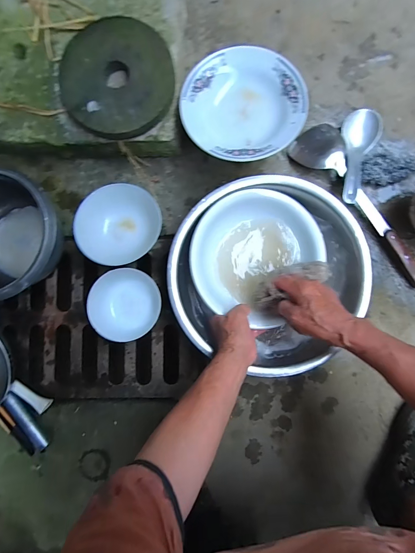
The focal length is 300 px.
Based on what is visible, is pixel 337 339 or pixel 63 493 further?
pixel 63 493

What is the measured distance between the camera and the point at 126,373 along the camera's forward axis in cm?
56.3

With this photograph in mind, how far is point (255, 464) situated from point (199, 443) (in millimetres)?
279

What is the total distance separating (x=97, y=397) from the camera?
0.56 metres

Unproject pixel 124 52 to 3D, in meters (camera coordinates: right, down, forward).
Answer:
(-0.138, -0.376, 0.499)

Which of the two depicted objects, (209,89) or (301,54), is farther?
(301,54)

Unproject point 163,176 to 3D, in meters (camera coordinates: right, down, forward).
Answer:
(-0.087, -0.197, 0.584)

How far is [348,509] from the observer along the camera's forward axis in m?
0.52

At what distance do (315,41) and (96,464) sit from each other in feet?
3.01

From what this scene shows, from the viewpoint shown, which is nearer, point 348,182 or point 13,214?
point 348,182

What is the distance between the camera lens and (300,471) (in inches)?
21.14

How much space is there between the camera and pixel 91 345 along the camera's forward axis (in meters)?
0.57

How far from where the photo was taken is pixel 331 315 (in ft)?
1.24

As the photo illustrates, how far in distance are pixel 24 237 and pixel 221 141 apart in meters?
0.42

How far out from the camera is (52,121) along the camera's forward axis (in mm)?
530

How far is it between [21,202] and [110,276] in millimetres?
275

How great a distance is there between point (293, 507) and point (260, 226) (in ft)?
1.66

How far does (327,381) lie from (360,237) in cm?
26.8

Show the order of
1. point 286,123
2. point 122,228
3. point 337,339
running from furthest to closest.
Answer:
point 122,228
point 286,123
point 337,339

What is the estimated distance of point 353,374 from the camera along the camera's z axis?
21.33 inches

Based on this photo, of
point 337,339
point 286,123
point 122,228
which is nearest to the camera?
point 337,339

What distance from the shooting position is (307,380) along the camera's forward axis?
545mm

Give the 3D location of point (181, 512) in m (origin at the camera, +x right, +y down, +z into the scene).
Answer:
(-0.026, 0.234, 0.293)
